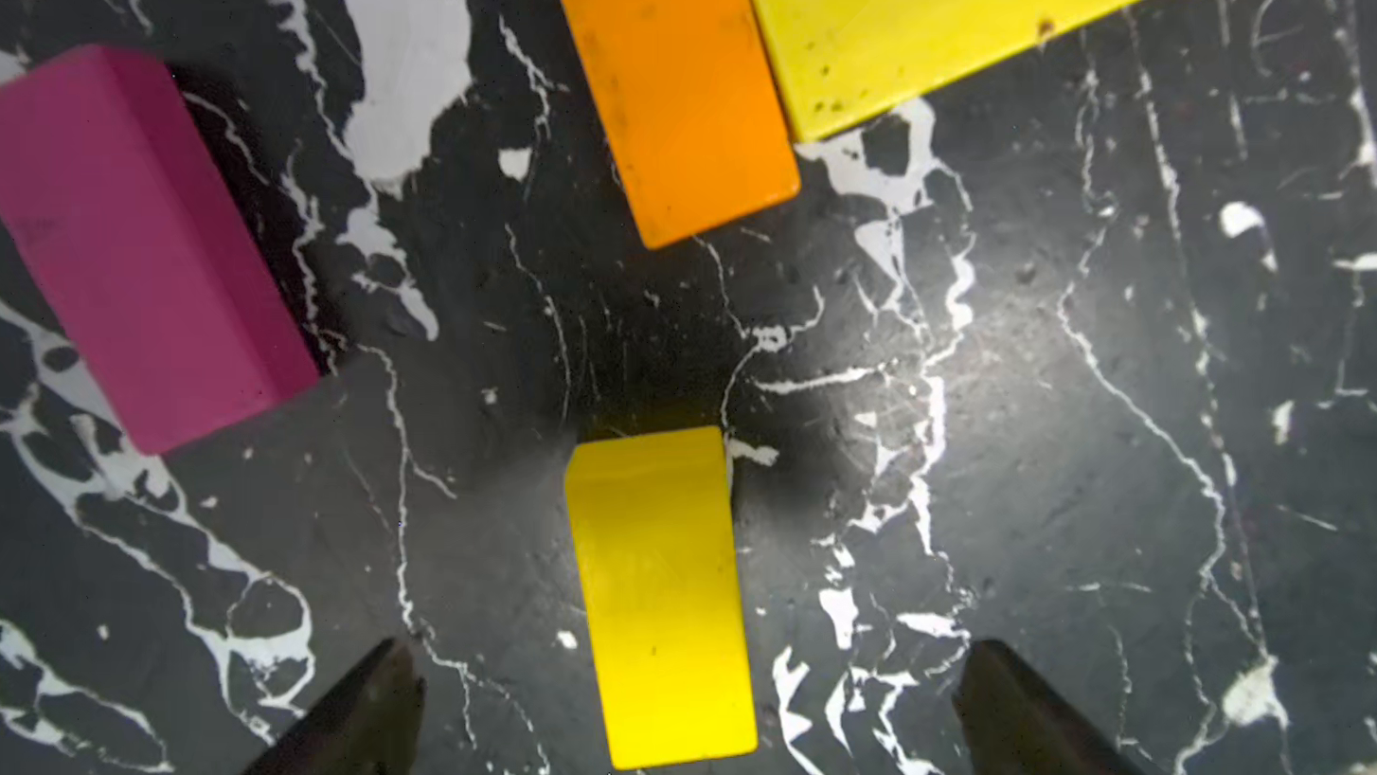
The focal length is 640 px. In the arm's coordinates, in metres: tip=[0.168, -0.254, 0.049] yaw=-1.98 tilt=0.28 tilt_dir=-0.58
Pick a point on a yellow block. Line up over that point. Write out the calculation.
Yellow block: pixel (644, 485)
Where the gripper would land: (693, 608)
Offset right in the image ≈ -0.008 m
Offset up in the image ≈ 0.021 m
Image right, in the arm's axes = (cos(yaw), sin(yaw)) = (cos(-1.98), sin(-1.98)) = (-0.398, -0.917)
Image up, in the arm's axes = (-sin(yaw), cos(yaw)) = (0.917, -0.398)
Move = offset right * image right + offset up * image up = -0.008 * (-0.398, -0.917) + 0.021 * (0.917, -0.398) = (0.022, -0.001) m
Goal = tip + move = (0.168, -0.254) + (0.022, -0.001) = (0.190, -0.255) m
Length of the move = sqrt(0.022^2 + (-0.001)^2) = 0.022 m
Lined up to begin with (within 0.02 m)? 0.022 >= 0.02, so no
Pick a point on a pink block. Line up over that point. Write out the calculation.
Pink block: pixel (82, 146)
Where the gripper would land: (693, 608)
Offset right in the image ≈ -0.099 m
Offset up in the image ≈ 0.074 m
Image right, in the arm's axes = (cos(yaw), sin(yaw)) = (cos(-1.98), sin(-1.98)) = (-0.398, -0.917)
Image up, in the arm's axes = (-sin(yaw), cos(yaw)) = (0.917, -0.398)
Move = offset right * image right + offset up * image up = -0.099 * (-0.398, -0.917) + 0.074 * (0.917, -0.398) = (0.107, 0.061) m
Goal = tip + move = (0.168, -0.254) + (0.107, 0.061) = (0.275, -0.193) m
Length of the move = sqrt(0.107^2 + 0.061^2) = 0.123 m
Lined up to begin with (within 0.02 m)? 0.123 >= 0.02, so no
